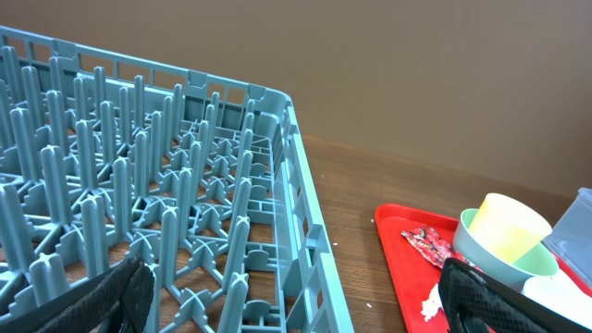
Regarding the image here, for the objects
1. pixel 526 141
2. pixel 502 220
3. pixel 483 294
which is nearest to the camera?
pixel 483 294

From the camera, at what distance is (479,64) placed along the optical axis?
0.565m

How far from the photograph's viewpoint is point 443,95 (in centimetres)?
59.6

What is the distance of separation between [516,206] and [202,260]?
38.5 centimetres

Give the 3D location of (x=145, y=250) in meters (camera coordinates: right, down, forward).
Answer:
(-0.132, 0.072, 0.261)

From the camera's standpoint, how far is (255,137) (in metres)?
0.528

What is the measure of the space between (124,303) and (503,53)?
0.689m

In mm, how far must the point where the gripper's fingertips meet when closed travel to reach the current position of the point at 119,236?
251

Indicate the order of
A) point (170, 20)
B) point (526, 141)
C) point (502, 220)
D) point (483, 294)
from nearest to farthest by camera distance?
point (483, 294), point (502, 220), point (170, 20), point (526, 141)

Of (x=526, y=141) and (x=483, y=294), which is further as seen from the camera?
(x=526, y=141)

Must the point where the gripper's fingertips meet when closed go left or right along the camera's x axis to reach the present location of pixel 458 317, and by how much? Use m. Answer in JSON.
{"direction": "right", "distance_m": 0.047}

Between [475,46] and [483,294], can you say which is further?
[475,46]

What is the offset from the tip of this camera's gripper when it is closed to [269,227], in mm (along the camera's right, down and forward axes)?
(-32, 37, 263)

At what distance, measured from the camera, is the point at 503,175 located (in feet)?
2.278

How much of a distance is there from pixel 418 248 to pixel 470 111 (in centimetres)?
36.7

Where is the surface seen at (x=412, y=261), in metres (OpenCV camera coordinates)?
(0.143, 0.117, 0.374)

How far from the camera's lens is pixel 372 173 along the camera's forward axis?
554mm

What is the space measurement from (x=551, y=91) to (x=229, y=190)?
0.655 m

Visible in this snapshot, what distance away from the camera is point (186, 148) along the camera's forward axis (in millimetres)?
422

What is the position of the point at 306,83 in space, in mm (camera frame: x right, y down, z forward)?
(18, -162, 579)

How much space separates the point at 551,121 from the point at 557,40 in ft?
0.559

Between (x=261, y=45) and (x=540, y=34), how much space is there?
508mm

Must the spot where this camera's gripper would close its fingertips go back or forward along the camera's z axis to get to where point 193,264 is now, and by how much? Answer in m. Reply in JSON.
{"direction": "forward", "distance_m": 0.178}

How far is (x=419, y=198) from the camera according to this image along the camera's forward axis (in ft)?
1.716

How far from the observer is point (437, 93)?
0.593 m

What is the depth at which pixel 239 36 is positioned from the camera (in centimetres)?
53.2
